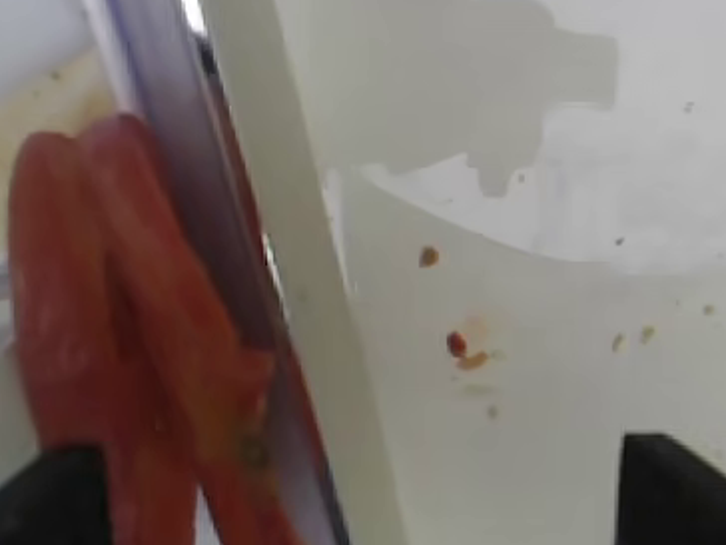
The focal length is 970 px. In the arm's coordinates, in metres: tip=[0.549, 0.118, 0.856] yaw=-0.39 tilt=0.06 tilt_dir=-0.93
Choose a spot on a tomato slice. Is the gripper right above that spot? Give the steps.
Tomato slice: pixel (90, 380)
Spot straight below the gripper: (340, 280)
Offset right in the image: about -0.039 m
Offset up in the image: about 0.002 m
Image right, in the arm's axes = (cos(yaw), sin(yaw)) = (cos(-0.39), sin(-0.39)) = (0.925, -0.380)
Image up, in the arm's axes = (-sin(yaw), cos(yaw)) = (0.380, 0.925)
Move = offset right * image right + offset up * image up = -0.039 * (0.925, -0.380) + 0.002 * (0.380, 0.925) = (-0.035, 0.017) m
Goal = tip + move = (0.549, 0.118) + (-0.035, 0.017) = (0.514, 0.135) m
Length of the move = sqrt((-0.035)^2 + 0.017^2) = 0.039 m
Lined up (within 0.02 m)? 0.039 >= 0.02, so no
